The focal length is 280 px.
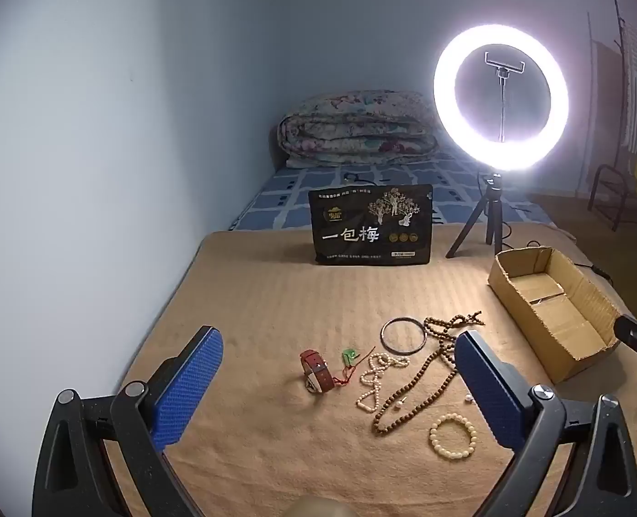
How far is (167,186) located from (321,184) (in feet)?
2.007

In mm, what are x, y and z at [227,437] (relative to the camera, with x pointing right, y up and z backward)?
(-117, -225, -291)

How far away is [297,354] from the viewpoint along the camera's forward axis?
398mm

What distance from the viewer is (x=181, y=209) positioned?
0.582 meters

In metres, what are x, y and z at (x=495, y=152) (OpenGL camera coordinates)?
(0.308, 0.185, -0.398)

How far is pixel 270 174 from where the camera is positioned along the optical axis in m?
1.182

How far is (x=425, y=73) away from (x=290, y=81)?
0.750 metres

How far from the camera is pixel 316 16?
1091mm

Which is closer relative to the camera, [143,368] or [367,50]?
[143,368]

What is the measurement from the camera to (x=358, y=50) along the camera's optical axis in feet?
3.910

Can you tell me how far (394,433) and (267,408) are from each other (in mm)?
162

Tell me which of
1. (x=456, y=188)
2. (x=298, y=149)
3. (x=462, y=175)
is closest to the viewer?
(x=456, y=188)

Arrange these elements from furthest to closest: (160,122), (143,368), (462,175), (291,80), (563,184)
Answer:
(563,184), (291,80), (462,175), (160,122), (143,368)

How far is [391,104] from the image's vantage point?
1.024 m

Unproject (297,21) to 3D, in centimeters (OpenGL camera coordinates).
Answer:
(-13.7, 126.3, -111.3)

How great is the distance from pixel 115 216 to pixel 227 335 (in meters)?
0.279

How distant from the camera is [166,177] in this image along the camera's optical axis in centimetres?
51.2

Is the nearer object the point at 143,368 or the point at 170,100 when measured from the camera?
the point at 143,368

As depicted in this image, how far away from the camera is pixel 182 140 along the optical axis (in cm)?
55.1

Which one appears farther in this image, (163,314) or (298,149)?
(298,149)

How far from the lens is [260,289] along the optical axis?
20.80 inches

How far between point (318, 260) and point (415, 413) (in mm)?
365

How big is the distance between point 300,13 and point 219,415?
1698 mm
